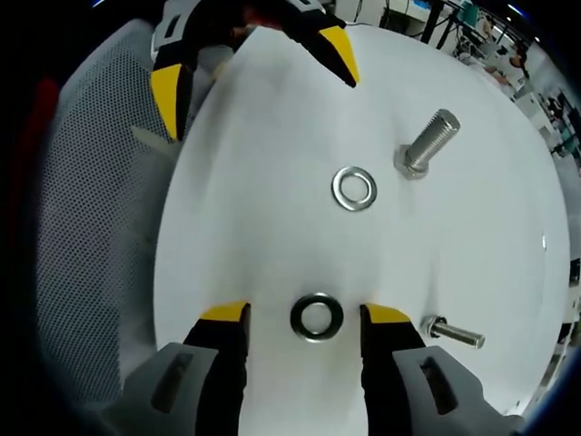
The washer at column 316, row 316 is at a depth of 12.0 centimetres.
The camera is separated from the spot at column 428, row 195 by 13.7 centimetres.
The image puts the spot at column 398, row 88 at a depth of 16.9 centimetres.
